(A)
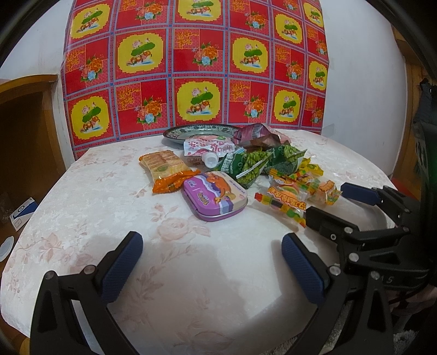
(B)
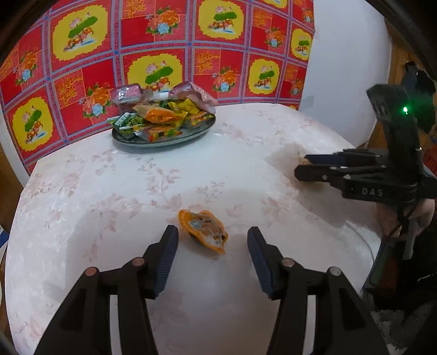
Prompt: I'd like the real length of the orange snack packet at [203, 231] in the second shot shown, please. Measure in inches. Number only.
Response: 1.6

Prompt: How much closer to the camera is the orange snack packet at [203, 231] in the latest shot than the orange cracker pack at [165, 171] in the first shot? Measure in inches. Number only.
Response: 2.3

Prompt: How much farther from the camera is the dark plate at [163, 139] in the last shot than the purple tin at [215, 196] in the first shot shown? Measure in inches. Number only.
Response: 2.8

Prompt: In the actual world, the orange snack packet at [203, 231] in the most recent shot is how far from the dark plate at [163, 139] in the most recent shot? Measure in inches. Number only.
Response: 5.8

